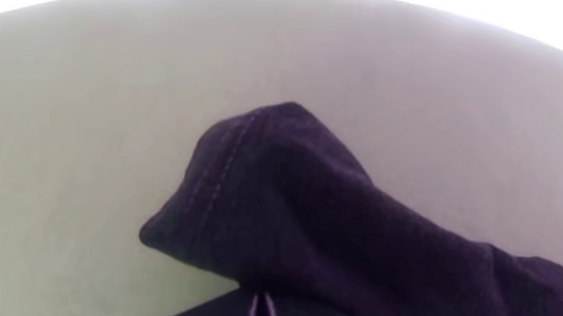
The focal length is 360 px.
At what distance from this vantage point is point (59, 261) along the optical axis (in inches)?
5.41

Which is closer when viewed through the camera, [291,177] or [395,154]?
[291,177]

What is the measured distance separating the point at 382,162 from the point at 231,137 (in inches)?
3.08

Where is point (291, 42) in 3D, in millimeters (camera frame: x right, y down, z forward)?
(6, -64, 191)

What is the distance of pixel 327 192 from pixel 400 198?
0.055 metres

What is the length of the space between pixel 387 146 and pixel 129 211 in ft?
0.409

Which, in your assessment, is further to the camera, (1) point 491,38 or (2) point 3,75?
(1) point 491,38

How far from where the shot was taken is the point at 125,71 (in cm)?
17.9

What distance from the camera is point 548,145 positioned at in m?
0.181

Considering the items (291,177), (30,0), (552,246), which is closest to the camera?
(291,177)

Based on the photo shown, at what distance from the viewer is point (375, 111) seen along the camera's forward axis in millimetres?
177

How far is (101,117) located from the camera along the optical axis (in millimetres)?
167

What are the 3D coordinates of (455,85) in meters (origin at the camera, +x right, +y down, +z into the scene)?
(0.101, -0.044, 0.189)

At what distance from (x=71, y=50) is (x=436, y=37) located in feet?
0.734

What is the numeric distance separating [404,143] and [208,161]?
0.325 ft

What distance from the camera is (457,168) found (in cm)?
16.8

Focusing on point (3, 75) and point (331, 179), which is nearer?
point (331, 179)

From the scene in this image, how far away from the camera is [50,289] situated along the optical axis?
0.132m

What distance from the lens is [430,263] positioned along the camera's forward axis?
0.125 meters

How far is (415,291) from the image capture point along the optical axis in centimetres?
12.4

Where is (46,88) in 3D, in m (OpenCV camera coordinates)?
(-0.134, -0.044, 0.174)

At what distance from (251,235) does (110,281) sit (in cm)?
7.4

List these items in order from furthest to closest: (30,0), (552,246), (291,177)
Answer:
(30,0), (552,246), (291,177)
